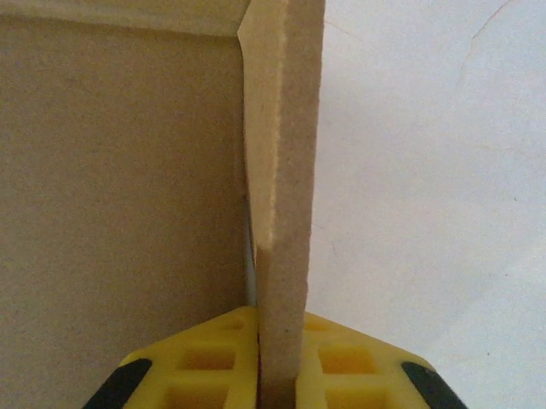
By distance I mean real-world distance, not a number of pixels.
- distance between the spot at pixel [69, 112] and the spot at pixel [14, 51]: 2 cm.
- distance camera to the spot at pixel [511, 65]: 14 cm.
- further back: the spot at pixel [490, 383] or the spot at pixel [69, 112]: The spot at pixel [490, 383].
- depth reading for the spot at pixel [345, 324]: 12 cm.
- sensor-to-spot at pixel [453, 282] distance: 14 cm.
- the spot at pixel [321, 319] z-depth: 8 cm.
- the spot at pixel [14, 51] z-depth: 8 cm.
